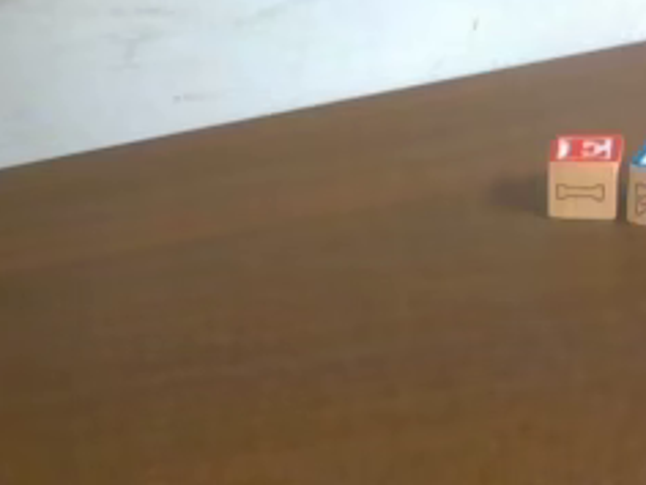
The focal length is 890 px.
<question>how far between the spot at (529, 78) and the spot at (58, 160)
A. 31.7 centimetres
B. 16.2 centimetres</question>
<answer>A.</answer>
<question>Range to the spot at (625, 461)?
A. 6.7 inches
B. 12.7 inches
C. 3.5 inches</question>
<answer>B.</answer>
